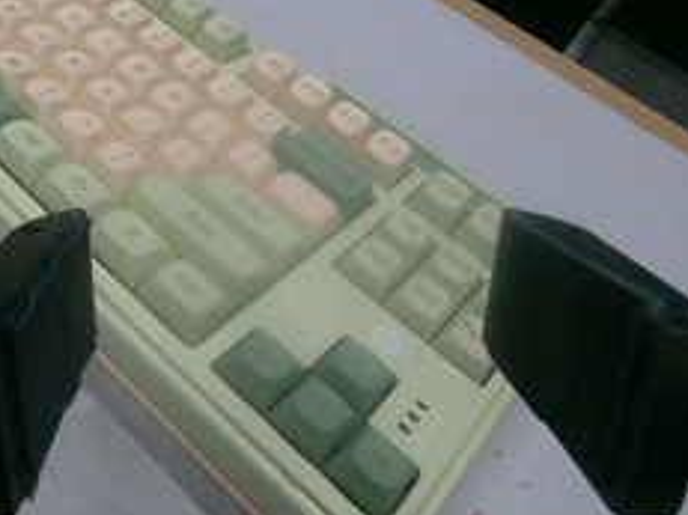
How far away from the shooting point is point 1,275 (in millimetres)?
74

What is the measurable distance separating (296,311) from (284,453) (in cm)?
4.5

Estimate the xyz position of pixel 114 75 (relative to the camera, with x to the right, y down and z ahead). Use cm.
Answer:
(-8.4, -6.7, 22.7)

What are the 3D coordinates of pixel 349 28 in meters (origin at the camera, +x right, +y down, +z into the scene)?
(0.003, -0.138, 0.391)

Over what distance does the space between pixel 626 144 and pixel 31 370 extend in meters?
0.41

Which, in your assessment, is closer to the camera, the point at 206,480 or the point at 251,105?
the point at 206,480

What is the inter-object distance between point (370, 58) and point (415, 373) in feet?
0.77

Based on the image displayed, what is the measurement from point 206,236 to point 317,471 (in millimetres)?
73

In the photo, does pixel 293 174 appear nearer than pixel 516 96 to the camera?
Yes

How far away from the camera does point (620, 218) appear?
35.7cm

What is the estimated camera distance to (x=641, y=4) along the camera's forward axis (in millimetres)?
1542

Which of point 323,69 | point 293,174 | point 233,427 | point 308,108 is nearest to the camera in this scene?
point 233,427

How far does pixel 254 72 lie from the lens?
0.25 metres

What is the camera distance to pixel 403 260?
0.715 ft

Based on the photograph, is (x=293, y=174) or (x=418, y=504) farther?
(x=293, y=174)

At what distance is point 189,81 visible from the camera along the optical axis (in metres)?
0.23

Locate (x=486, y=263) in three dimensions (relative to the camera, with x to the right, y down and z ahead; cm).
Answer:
(4.8, 0.2, 23.6)

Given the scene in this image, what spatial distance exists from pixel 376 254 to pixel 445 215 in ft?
0.12

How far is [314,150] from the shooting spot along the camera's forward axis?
23.0cm

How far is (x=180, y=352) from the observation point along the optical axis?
169 mm

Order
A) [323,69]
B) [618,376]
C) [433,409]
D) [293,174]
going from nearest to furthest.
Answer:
[618,376] < [433,409] < [293,174] < [323,69]

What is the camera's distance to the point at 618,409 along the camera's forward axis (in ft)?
0.27
